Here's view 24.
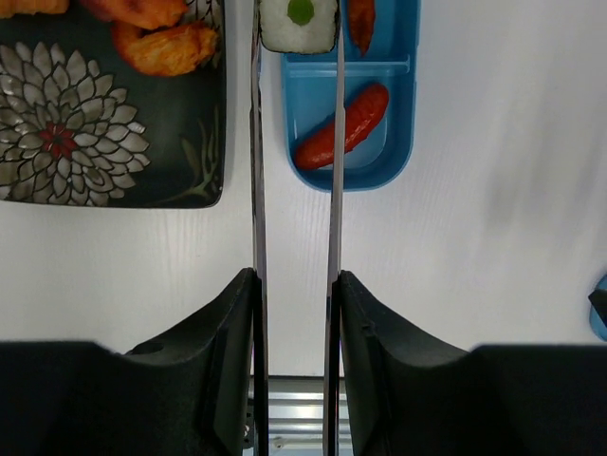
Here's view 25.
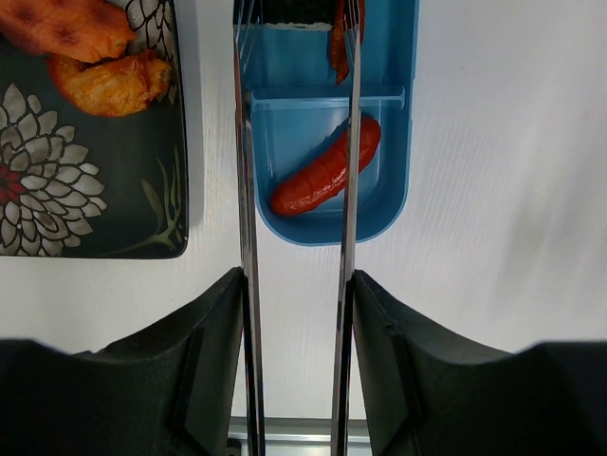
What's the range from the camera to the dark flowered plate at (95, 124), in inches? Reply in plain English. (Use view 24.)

11.7 in.

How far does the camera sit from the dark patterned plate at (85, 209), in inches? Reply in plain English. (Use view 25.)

Somewhere near 10.8 in.

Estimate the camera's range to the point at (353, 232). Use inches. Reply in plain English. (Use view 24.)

Close to 14.3 in.

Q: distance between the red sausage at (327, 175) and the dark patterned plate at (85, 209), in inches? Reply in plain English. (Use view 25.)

Best guess: 7.2 in.

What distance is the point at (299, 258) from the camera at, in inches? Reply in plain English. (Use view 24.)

The depth is 14.5 in.

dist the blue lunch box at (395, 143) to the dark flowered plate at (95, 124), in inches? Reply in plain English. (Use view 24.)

Approximately 9.8 in.

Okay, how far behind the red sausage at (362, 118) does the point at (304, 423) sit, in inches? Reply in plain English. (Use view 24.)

5.9 in.

